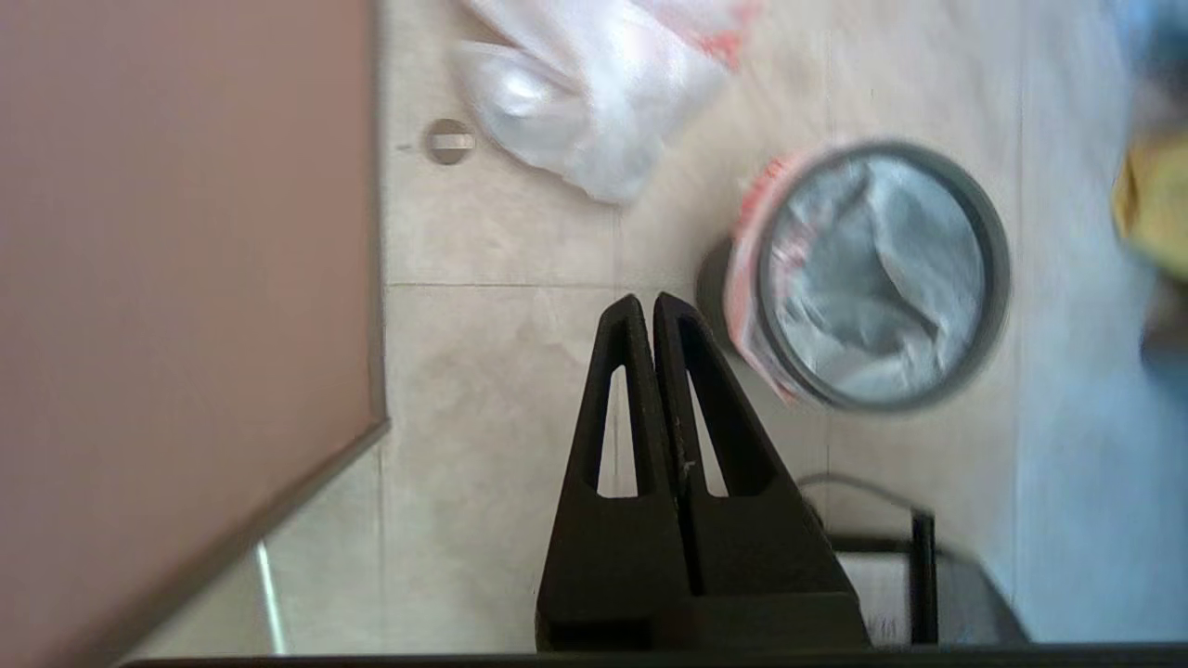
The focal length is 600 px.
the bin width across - 0.27m
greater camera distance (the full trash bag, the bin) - The full trash bag
